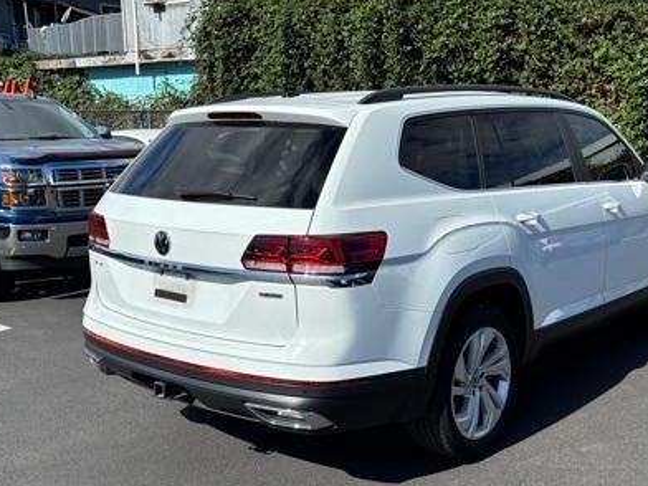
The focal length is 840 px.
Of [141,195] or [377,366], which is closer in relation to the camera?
[377,366]

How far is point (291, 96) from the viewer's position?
463 centimetres

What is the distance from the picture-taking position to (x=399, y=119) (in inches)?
151

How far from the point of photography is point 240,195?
3699 mm

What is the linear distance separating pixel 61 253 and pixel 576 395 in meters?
4.62

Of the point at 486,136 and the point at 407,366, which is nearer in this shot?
the point at 407,366

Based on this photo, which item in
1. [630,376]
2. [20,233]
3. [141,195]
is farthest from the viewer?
[20,233]

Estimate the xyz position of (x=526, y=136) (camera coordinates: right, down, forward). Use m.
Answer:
(1.12, -0.59, 4.63)

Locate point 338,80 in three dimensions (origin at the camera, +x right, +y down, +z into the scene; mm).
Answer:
(261, -2857, 15005)

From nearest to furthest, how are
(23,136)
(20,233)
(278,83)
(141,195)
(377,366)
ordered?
1. (377,366)
2. (141,195)
3. (20,233)
4. (23,136)
5. (278,83)

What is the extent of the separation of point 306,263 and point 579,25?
989 cm

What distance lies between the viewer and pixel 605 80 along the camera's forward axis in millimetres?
11793

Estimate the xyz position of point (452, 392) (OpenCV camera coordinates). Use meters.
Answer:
(0.60, 0.70, 3.87)

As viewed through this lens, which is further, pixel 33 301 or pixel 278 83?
pixel 278 83

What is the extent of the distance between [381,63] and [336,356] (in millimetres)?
11429

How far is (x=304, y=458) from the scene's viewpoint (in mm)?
4169

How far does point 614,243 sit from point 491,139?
4.17 ft

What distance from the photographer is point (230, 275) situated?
11.7ft

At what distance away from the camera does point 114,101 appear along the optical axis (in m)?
23.5

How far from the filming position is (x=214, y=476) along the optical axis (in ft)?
13.1

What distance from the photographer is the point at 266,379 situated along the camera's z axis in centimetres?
345

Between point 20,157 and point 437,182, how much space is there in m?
4.73

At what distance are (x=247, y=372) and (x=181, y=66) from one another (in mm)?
21629
